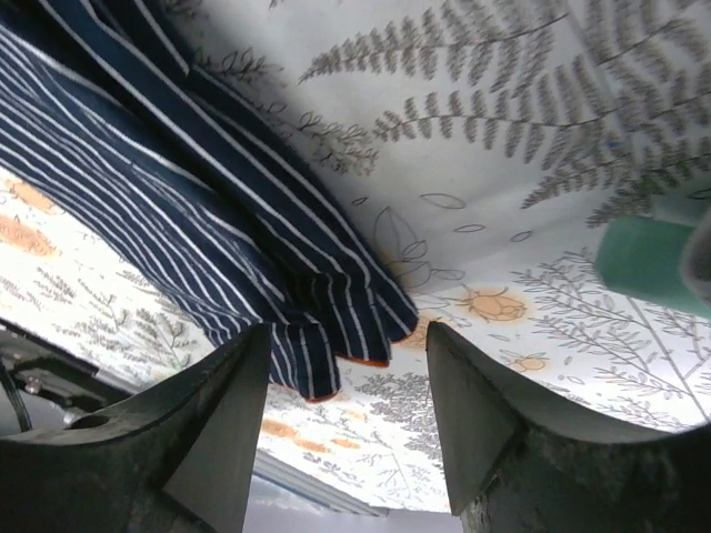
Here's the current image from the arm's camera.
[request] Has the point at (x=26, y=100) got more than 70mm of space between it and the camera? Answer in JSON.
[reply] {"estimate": true}
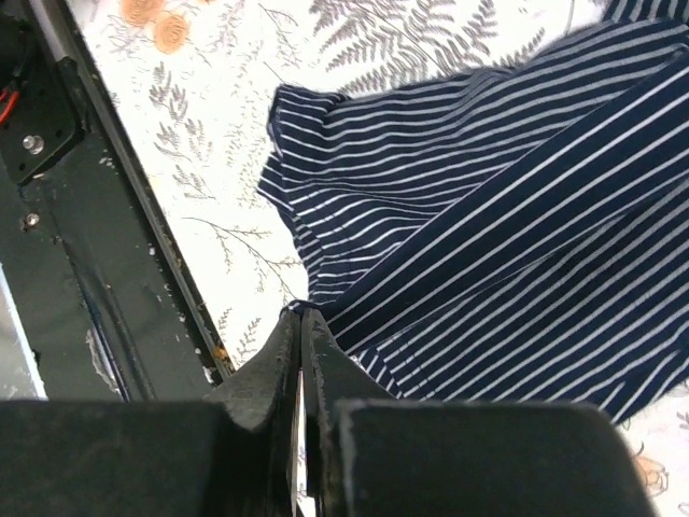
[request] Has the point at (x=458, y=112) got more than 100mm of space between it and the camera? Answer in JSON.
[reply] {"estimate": true}
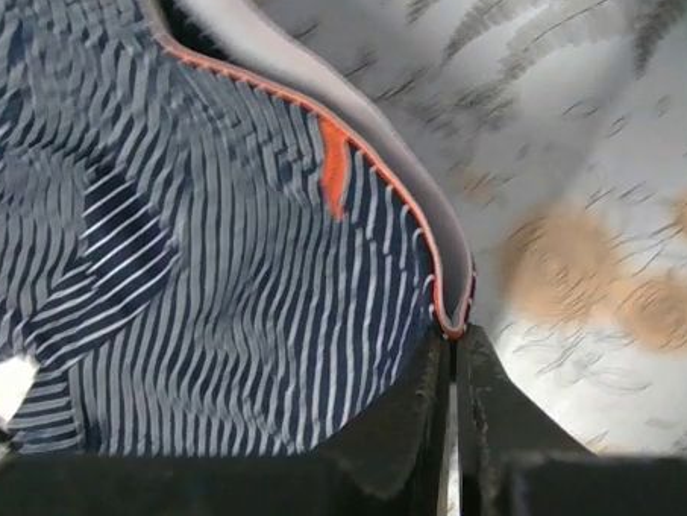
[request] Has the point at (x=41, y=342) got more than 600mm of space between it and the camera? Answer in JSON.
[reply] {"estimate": false}
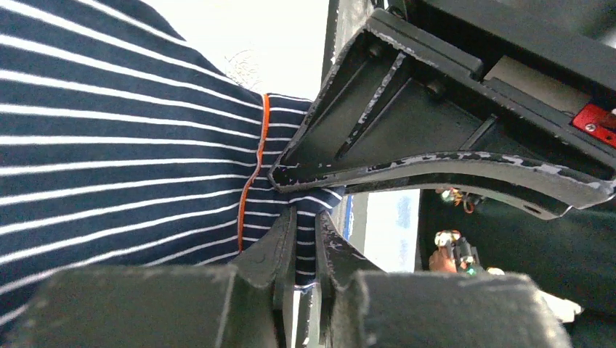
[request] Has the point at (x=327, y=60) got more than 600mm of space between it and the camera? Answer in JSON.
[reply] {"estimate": false}
